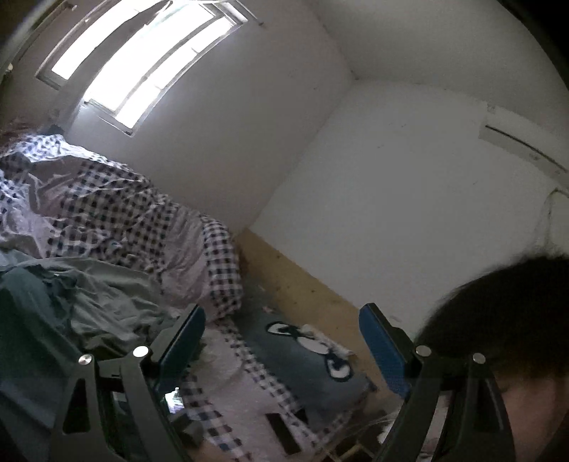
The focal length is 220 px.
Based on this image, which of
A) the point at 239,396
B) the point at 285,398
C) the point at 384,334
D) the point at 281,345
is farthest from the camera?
the point at 281,345

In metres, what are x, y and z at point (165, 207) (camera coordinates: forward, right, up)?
(1.005, -0.587, 0.201)

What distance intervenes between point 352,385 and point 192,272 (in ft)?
2.70

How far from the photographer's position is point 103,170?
2.248 feet

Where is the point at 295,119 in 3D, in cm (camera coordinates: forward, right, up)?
(160.4, 12.6, 105.7)

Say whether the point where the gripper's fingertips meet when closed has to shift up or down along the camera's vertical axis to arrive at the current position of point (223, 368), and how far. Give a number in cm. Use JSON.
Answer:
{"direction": "down", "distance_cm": 38.9}

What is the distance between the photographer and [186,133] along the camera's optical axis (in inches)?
45.63

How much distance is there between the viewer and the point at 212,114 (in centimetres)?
119.7

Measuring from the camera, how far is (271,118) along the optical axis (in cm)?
147.3

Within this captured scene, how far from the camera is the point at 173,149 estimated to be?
1.15 m

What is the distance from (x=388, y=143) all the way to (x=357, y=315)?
1.26m

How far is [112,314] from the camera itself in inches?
18.99

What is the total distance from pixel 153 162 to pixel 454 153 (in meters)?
1.98

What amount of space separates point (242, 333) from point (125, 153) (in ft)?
3.96

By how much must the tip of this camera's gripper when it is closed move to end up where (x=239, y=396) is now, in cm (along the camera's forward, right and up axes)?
(42.6, -12.5, -43.0)

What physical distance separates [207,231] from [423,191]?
127.9cm

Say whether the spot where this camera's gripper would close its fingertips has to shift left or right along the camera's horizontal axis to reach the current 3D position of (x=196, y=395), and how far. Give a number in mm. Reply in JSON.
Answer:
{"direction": "left", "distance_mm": 229}

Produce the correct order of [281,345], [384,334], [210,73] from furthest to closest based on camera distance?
[210,73], [281,345], [384,334]

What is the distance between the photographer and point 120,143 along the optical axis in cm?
91.2

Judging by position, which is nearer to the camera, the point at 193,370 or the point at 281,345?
the point at 193,370

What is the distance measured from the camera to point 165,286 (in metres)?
0.81

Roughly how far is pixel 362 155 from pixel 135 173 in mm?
1495

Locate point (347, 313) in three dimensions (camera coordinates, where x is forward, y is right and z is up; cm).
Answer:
(105.6, 34.8, -34.9)

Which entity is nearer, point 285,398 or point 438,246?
point 285,398

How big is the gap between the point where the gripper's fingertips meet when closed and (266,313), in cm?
102.4

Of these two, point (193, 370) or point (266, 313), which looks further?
point (266, 313)

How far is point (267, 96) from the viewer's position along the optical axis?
4.469ft
